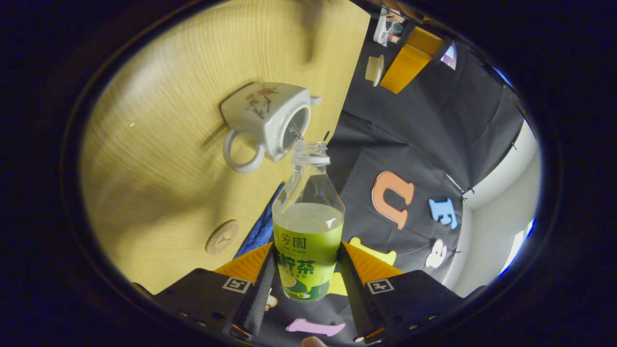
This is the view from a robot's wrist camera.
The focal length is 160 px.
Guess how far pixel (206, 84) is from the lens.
85 millimetres
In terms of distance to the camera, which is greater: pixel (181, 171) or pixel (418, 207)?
Pixel (418, 207)
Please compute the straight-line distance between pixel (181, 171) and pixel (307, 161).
128 millimetres
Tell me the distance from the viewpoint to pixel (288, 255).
108 millimetres
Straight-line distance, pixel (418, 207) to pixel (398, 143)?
548 millimetres
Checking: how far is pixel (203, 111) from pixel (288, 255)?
161 millimetres
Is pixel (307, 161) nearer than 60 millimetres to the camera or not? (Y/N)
N
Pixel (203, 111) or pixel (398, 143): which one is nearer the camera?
Pixel (203, 111)
